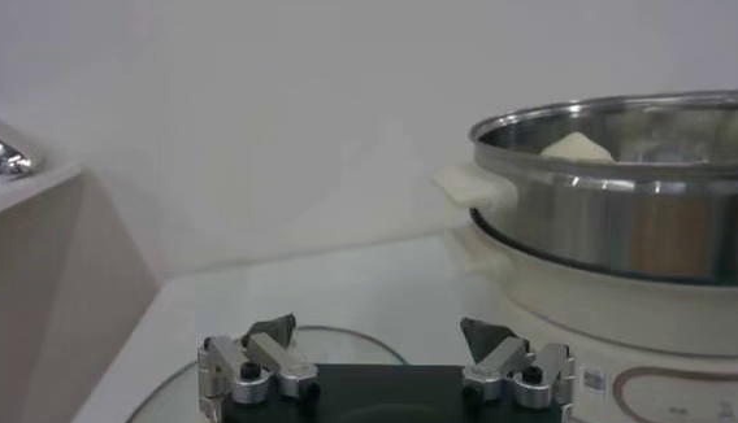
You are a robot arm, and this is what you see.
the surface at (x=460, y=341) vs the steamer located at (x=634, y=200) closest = steamer located at (x=634, y=200)
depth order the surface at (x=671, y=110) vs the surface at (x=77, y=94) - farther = surface at (x=77, y=94)
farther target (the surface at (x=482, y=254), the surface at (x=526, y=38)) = surface at (x=526, y=38)
